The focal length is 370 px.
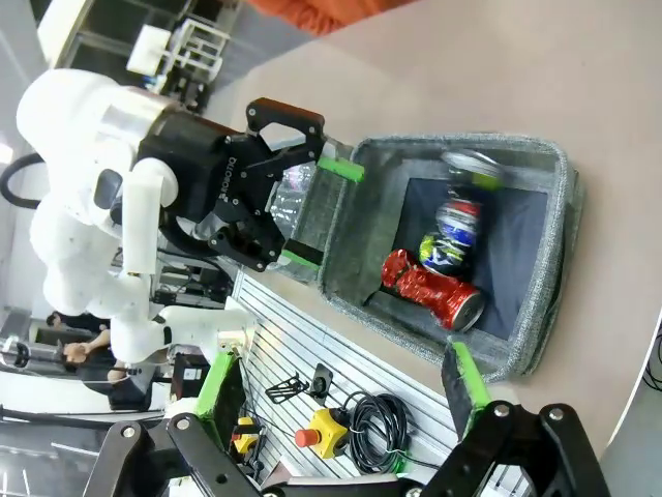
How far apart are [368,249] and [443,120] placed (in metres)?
0.211

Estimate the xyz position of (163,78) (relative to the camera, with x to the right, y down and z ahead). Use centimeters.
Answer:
(-212.1, -224.3, 405.7)

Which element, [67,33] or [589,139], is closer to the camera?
[589,139]

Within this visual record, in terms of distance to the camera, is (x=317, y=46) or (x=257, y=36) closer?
(x=317, y=46)

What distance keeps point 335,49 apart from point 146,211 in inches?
27.13

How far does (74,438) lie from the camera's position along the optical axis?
2.873 m

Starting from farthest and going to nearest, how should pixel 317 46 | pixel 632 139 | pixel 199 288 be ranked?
pixel 199 288, pixel 317 46, pixel 632 139

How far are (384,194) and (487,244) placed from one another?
17.7 centimetres

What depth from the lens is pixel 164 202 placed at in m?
0.257

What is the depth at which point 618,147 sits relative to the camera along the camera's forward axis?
292mm

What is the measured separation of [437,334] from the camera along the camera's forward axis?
424 millimetres

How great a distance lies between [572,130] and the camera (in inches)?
13.21

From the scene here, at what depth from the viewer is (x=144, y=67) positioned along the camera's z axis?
3897 millimetres

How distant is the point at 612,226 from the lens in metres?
0.291

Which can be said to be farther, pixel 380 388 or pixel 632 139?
pixel 380 388

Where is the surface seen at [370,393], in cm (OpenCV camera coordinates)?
(7.4, 26.3, 68.0)

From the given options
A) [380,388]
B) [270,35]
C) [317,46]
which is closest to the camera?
[380,388]

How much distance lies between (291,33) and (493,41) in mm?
2991

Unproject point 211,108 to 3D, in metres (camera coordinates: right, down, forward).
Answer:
(-1.468, -1.800, 4.190)

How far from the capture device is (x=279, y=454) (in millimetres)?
860

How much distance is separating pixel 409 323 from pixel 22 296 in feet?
19.226

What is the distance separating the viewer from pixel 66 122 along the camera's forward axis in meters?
0.252

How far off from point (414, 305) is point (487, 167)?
191mm
